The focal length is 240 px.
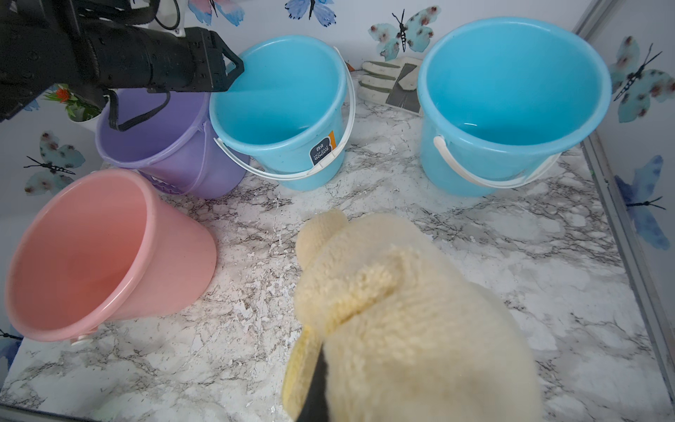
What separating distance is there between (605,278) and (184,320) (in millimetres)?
701

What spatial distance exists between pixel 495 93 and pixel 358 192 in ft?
0.917

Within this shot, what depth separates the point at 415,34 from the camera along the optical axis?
530mm

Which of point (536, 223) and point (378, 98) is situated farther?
point (378, 98)

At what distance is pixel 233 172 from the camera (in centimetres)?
47.5

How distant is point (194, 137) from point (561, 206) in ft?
2.026

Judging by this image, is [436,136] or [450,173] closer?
[436,136]

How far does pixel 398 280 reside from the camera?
0.070m

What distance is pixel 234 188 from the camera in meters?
0.520

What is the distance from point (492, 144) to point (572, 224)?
0.260 meters

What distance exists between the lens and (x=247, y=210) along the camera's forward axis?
19.52 inches

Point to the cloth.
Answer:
[401,293]

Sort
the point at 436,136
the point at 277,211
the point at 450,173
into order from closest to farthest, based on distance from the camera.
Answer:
the point at 436,136 < the point at 450,173 < the point at 277,211

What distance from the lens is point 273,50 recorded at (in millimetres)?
393

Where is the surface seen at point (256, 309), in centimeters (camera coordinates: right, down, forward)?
(-14.7, 16.6, 42.2)

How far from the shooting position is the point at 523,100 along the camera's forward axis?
37.4 cm

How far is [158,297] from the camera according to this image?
13.44 inches

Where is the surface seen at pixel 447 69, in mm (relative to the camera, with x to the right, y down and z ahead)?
(164, -198, 356)
